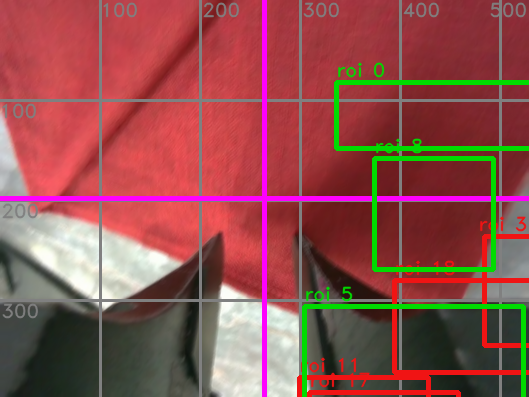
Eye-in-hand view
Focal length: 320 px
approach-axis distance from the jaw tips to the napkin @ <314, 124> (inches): 0.8
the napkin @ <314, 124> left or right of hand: right
